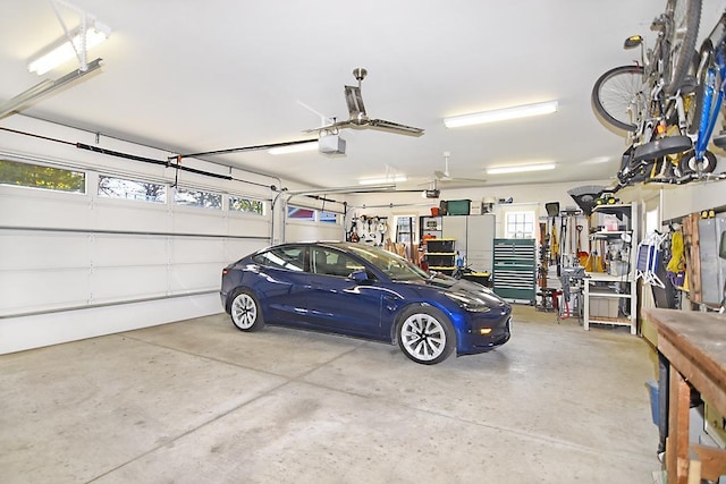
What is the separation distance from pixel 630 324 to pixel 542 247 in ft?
9.23

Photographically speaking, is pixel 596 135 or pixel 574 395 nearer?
pixel 574 395

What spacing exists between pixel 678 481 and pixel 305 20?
2.93 m

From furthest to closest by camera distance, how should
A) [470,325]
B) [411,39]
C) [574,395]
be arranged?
1. [470,325]
2. [574,395]
3. [411,39]

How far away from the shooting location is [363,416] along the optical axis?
2.61 metres

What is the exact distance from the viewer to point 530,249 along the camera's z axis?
315 inches

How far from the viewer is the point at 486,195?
9070 millimetres

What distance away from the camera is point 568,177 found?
769cm

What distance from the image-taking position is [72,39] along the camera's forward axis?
8.26ft

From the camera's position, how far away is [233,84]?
132 inches

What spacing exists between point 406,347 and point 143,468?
2.54m

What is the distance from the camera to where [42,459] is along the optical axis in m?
2.08

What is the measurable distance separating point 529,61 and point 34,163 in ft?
17.8

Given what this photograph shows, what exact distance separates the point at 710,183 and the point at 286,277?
458 centimetres

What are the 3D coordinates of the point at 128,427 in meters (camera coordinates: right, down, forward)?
(-1.58, 1.25, 2.44)

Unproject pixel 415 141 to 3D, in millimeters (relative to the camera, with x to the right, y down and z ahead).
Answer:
(746, -1428, 5121)

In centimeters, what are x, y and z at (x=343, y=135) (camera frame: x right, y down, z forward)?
(-27, -144, 488)

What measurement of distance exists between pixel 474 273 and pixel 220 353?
5535 mm

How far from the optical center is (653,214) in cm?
536

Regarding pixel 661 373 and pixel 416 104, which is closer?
pixel 661 373

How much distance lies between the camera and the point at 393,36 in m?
2.51

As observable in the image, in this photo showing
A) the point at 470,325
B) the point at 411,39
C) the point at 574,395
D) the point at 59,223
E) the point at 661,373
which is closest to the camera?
the point at 661,373

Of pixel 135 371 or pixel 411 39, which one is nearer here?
pixel 411 39
